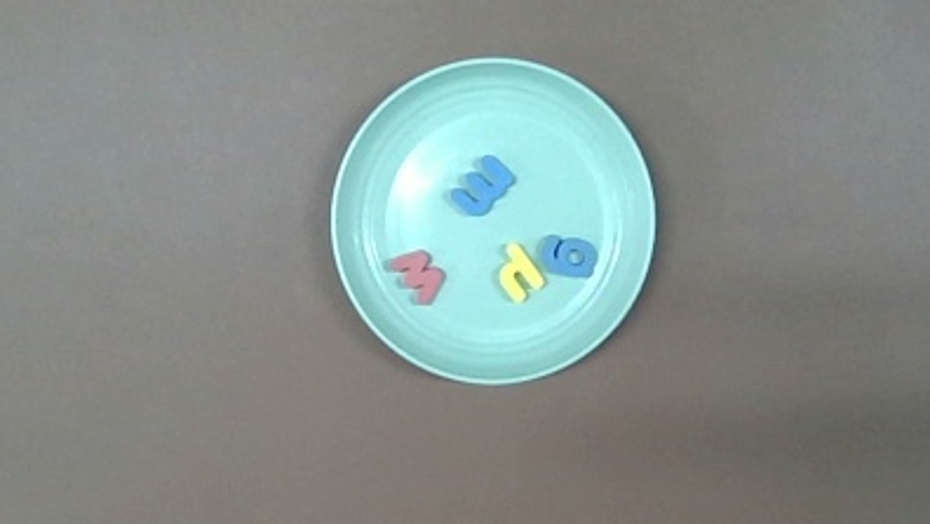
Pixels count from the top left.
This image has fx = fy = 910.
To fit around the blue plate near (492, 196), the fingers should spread twenty centimetres.
